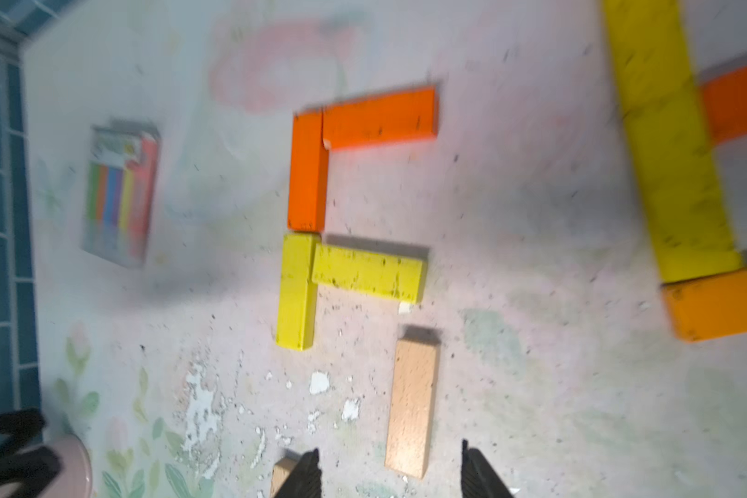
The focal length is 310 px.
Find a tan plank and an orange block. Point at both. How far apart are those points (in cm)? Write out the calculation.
Tan plank: at (417, 356), depth ≈ 22.0 cm
Orange block: at (395, 117), depth ≈ 22.3 cm
Difference across the image ≈ 15.9 cm
Depth difference = 22.3 − 22.0 = 0.3 cm
Straight-line distance = √(difference across the image² + depth difference²) = √(15.9² + 0.3²) = 15.9 cm
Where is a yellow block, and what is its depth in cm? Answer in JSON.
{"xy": [383, 275], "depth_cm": 22.7}
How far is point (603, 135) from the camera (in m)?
0.19
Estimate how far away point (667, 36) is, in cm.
16.4
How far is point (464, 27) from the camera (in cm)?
21.8
